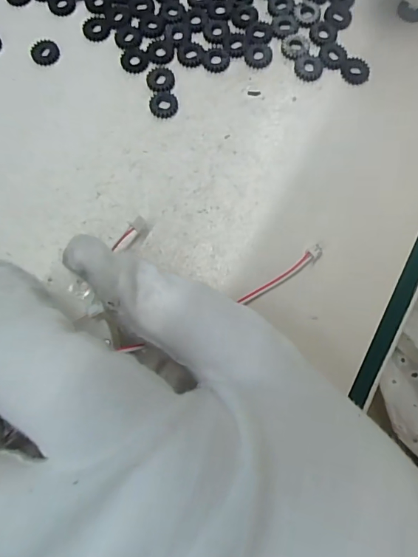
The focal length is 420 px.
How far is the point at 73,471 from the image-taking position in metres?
0.08

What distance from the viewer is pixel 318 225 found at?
0.486 feet

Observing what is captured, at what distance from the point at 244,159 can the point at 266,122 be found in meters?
0.02

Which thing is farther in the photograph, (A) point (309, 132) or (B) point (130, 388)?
(A) point (309, 132)

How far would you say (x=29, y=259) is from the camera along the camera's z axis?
147mm

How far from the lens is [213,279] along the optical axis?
14.3 centimetres

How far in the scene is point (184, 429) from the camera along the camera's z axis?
0.269ft

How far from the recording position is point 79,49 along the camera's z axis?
0.17 metres

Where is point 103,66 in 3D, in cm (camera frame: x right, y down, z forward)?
(-4.2, -8.4, 16.6)

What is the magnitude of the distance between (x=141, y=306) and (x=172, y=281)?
1.1cm

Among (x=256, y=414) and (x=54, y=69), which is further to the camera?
(x=54, y=69)

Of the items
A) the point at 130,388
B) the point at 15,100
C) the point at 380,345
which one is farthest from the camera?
the point at 15,100

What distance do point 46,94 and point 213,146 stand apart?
0.07 metres

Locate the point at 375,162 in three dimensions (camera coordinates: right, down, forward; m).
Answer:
(0.062, -0.043, 0.156)

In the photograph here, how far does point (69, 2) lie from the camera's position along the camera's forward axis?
0.17 metres

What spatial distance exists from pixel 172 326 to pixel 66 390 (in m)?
0.03

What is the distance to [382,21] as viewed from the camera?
0.553ft

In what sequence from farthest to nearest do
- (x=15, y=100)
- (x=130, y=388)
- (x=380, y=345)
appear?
1. (x=15, y=100)
2. (x=380, y=345)
3. (x=130, y=388)

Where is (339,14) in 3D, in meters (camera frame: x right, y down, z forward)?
(0.052, -0.105, 0.167)

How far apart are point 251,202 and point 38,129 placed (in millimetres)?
86

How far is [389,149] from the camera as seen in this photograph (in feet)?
0.51
